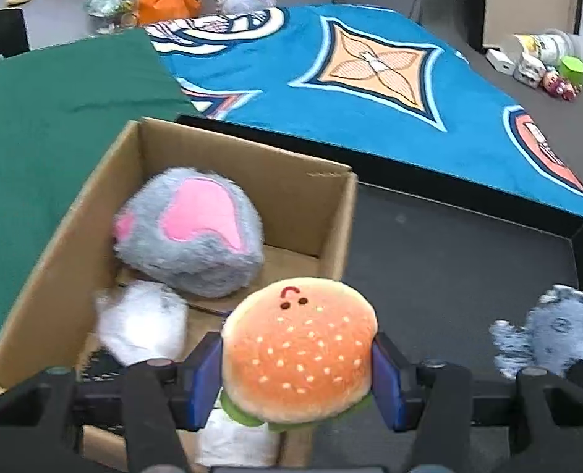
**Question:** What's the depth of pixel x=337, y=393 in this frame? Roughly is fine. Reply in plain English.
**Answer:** The z-distance from the camera to pixel x=337, y=393 is 13 cm.

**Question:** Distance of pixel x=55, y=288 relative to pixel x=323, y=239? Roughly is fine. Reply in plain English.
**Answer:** The segment joining pixel x=323, y=239 and pixel x=55, y=288 has a length of 19 cm.

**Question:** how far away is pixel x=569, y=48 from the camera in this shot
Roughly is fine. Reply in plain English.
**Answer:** The camera sees pixel x=569, y=48 at a depth of 70 cm.

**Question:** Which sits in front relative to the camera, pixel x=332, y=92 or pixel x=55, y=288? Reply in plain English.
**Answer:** Of pixel x=332, y=92 and pixel x=55, y=288, nearest the camera position is pixel x=55, y=288.

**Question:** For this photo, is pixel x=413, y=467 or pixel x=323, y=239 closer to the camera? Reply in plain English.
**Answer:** When pixel x=413, y=467 and pixel x=323, y=239 are compared by distance to the camera, the closer is pixel x=413, y=467.

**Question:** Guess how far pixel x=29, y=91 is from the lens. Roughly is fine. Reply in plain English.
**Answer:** The distance between the camera and pixel x=29, y=91 comes out to 45 cm.

